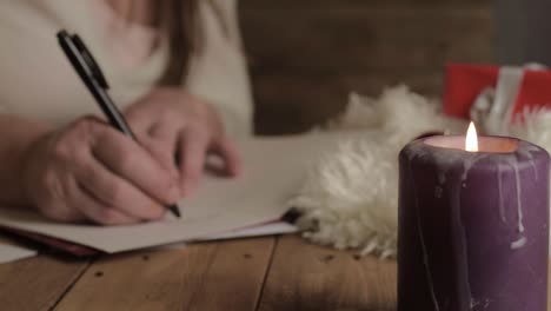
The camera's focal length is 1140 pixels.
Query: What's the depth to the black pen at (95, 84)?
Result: 689 millimeters
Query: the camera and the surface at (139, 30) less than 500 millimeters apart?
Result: no
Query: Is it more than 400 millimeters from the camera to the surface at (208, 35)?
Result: yes
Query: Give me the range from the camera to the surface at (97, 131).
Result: 674 millimeters
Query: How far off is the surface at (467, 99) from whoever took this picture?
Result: 788 millimeters
